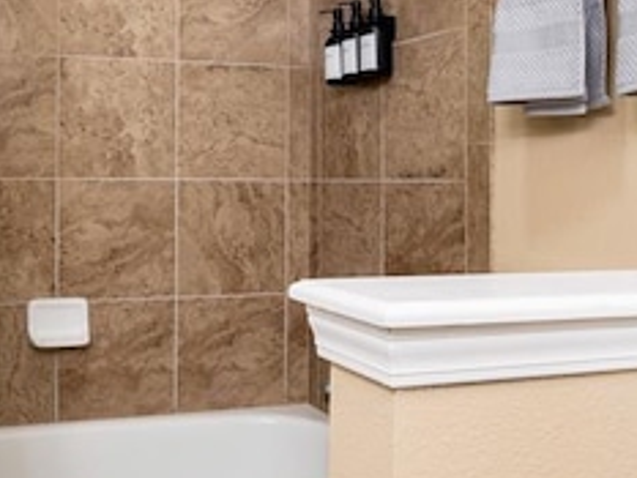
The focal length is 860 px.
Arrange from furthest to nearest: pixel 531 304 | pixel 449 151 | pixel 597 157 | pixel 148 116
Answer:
pixel 148 116 → pixel 449 151 → pixel 597 157 → pixel 531 304

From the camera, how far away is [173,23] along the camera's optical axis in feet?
8.11

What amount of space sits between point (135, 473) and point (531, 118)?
57.6 inches

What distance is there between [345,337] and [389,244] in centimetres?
148

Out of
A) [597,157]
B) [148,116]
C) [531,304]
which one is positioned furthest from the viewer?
[148,116]

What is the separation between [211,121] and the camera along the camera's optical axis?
2.56m

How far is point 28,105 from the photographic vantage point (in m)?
2.31

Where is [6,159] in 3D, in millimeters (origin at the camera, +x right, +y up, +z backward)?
(-876, 221, -2290)

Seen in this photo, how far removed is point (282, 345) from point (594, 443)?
1851 millimetres

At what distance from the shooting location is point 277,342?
271cm

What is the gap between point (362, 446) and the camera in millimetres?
842

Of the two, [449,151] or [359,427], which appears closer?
[359,427]

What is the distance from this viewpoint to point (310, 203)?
2.72m

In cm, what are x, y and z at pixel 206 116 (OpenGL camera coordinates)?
(-34, 37, -255)

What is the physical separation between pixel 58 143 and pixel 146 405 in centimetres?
81

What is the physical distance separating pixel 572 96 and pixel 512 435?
0.86 meters

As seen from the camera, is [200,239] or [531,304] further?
[200,239]

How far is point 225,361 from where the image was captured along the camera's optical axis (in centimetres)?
263

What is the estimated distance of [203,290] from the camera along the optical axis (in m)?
2.58

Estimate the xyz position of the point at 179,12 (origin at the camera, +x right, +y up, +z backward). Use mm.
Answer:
(-419, 676, -2479)

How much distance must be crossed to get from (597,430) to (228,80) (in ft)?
6.16

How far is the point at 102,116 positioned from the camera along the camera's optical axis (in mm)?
2401
